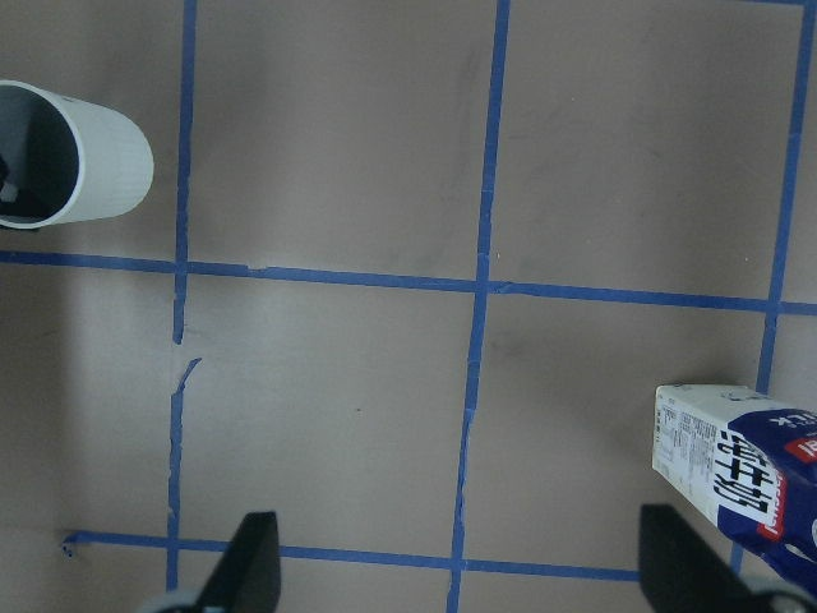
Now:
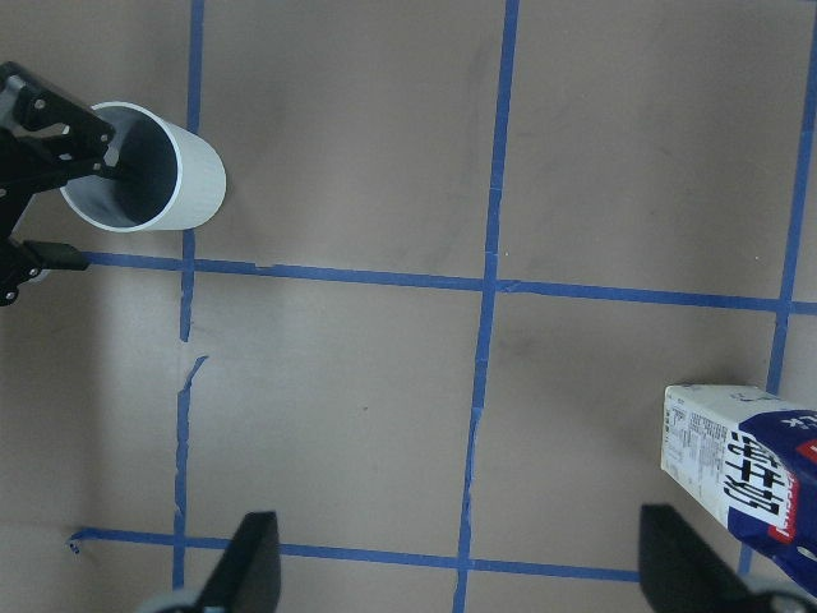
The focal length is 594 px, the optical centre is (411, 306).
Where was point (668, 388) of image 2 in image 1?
[659, 388]
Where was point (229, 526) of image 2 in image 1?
[223, 528]
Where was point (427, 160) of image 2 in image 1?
[419, 162]
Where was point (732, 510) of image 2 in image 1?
[721, 508]
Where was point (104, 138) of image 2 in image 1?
moved
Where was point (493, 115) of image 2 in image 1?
[485, 118]
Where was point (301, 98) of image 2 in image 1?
[294, 101]
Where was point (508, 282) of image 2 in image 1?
[500, 284]
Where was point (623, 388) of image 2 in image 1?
[615, 389]
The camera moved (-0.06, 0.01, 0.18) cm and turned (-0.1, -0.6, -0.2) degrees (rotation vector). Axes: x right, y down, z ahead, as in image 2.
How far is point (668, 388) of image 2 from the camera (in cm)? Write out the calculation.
Same point in image 1: (659, 388)
Lens distortion: small
With the camera's turn undone = (659, 388) rotated by (0.1, 0.6, 0.2) degrees = (666, 388)
Parallax in x = 666 - 668 = -2 px, too small to triangulate
Depth ≈ 48.6 cm
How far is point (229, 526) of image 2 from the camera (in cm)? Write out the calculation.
Same point in image 1: (223, 528)
Lens distortion: small
With the camera's turn undone = (223, 528) rotated by (0.1, 0.6, 0.2) degrees = (229, 525)
Parallax in y = 525 - 526 = -1 px, too small to triangulate
Depth ≈ 51.1 cm
